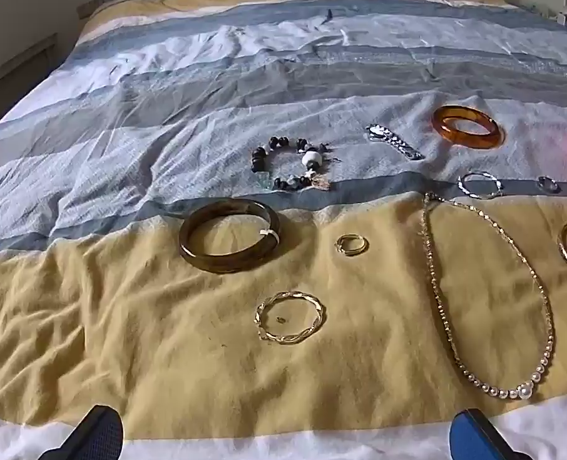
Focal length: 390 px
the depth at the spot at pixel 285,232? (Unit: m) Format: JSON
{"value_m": 0.282}
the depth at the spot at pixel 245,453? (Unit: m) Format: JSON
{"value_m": 0.162}
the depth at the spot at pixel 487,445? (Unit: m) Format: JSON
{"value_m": 0.077}
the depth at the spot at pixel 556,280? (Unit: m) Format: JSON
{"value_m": 0.218}
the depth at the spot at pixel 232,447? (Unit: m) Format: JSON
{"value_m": 0.165}
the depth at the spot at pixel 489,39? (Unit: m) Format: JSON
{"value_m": 0.691}
